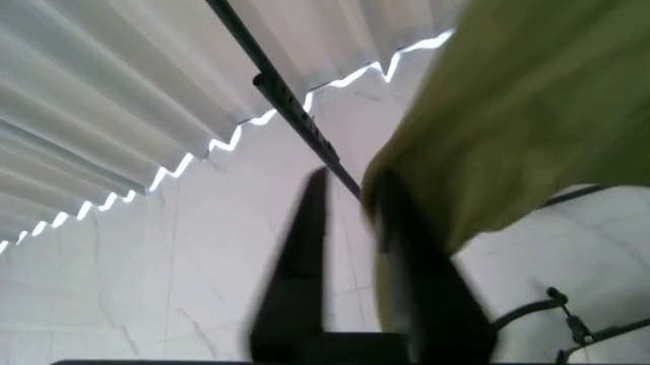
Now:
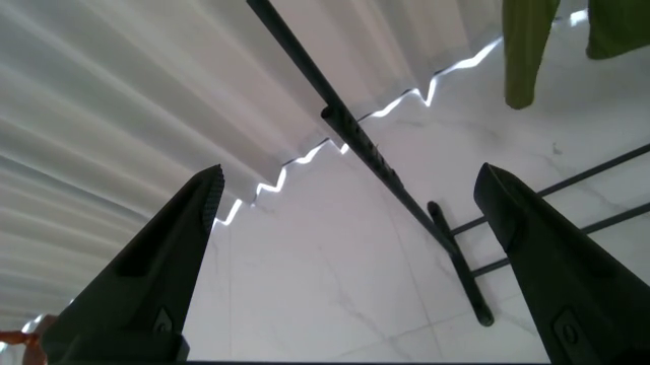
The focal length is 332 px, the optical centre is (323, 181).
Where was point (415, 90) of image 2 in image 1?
[377, 64]
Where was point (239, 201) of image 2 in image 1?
[190, 155]
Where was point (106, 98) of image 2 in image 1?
[40, 28]
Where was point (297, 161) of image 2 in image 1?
[252, 121]
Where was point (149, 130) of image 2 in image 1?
[93, 70]
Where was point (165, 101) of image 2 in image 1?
[110, 41]
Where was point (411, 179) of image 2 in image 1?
[360, 153]
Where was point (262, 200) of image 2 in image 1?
[214, 156]
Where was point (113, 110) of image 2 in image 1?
[49, 42]
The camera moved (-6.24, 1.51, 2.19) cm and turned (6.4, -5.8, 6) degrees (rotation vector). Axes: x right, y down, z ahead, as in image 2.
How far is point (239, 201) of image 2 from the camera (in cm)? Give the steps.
In image 1: (190, 155)
Lens distortion: small
With the camera's turn undone = (190, 155) rotated by (-6.4, 5.8, -6) degrees = (228, 204)
Shift in x = 228 − 239 = -11 px
Pixels from centre = 228 − 323 = -95 px
Depth = (focal length × move right − pixels from centre × move ahead) ÷ shift = (332 × (-6.24) − (-95) × 2.19) ÷ (-11) = (-2071.68 − (-208.05)) ÷ (-11) = -1863.63 ÷ (-11) = 169.4 cm
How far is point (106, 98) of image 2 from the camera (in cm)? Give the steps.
In image 1: (40, 28)
Lens distortion: small
With the camera's turn undone = (40, 28) rotated by (-6.4, 5.8, -6) degrees = (92, 105)
Shift in x = 92 − 106 = -14 px
Pixels from centre = 92 − 323 = -231 px
Depth = (focal length × move right − pixels from centre × move ahead) ÷ shift = (332 × (-6.24) − (-231) × 2.19) ÷ (-14) = (-2071.68 − (-505.89)) ÷ (-14) = -1565.79 ÷ (-14) = 111.8 cm
